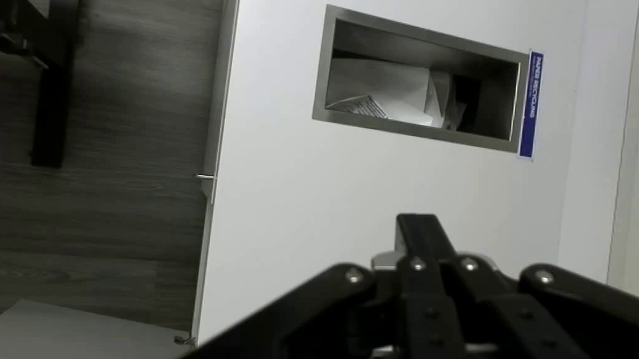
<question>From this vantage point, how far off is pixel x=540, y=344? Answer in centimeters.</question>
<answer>Depth: 8.6 centimeters.</answer>
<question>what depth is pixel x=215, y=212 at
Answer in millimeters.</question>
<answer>It's 625 millimeters away.</answer>
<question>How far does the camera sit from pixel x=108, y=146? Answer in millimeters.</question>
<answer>1489 millimeters.</answer>
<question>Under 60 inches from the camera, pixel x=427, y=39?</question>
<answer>yes</answer>
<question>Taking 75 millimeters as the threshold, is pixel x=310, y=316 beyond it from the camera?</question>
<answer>yes</answer>
